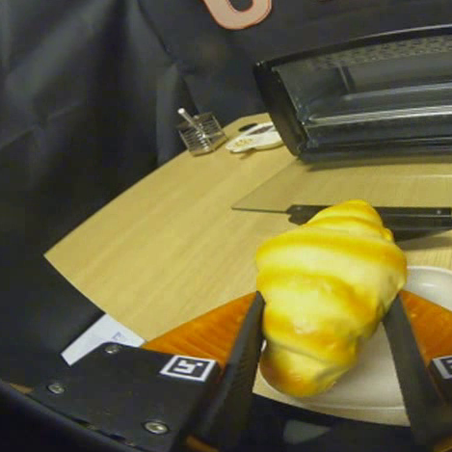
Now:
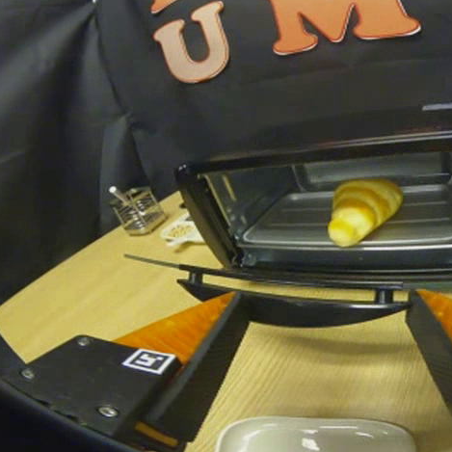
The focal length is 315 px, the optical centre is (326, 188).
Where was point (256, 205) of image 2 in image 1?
[317, 101]
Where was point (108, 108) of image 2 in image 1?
[159, 58]
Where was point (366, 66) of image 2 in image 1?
[399, 5]
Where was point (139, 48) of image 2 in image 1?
[182, 6]
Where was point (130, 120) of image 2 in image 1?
[181, 68]
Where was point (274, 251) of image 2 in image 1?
[335, 127]
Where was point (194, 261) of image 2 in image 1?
[257, 167]
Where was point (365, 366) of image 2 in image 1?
hidden
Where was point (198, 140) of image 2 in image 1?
[248, 81]
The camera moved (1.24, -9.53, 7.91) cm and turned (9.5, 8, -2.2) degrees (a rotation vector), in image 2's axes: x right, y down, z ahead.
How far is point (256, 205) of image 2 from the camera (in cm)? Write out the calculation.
Same point in image 1: (317, 101)
Lens distortion: too large to triangulate
Estimated depth ~ 38.6 cm
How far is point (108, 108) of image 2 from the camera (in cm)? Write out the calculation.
Same point in image 1: (159, 58)
Lens distortion: too large to triangulate
Estimated depth ~ 92.8 cm
